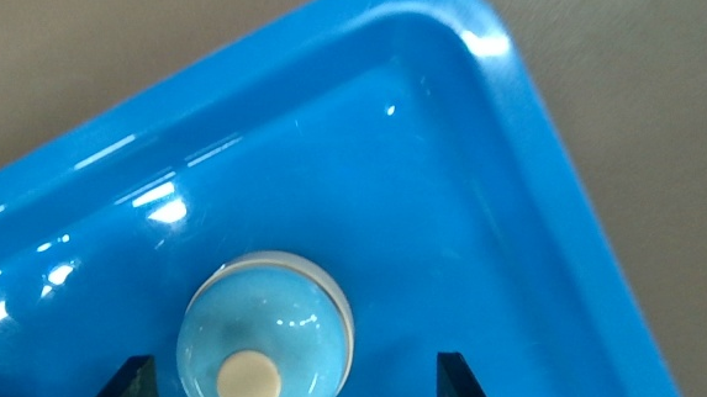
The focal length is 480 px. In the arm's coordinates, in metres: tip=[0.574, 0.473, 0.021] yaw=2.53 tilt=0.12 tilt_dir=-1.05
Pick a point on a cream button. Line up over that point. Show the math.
Cream button: pixel (248, 377)
Spot straight below the gripper: (295, 362)
Offset right in the image ≈ -0.011 m
Offset up in the image ≈ 0.003 m
Image right, in the arm's axes = (cos(yaw), sin(yaw)) = (cos(2.53), sin(2.53)) = (-0.819, 0.574)
Image up, in the arm's axes = (-sin(yaw), cos(yaw)) = (-0.574, -0.819)
Move = offset right · image right + offset up · image up = -0.011 · (-0.819, 0.574) + 0.003 · (-0.574, -0.819) = (0.007, -0.009) m
New position = tip + move = (0.574, 0.473) + (0.007, -0.009) = (0.581, 0.464) m
Distance to move = √(0.007² + (-0.009)²) = 0.011 m
Lined up before the move (within 0.02 m)? 0.011 < 0.02, so yes
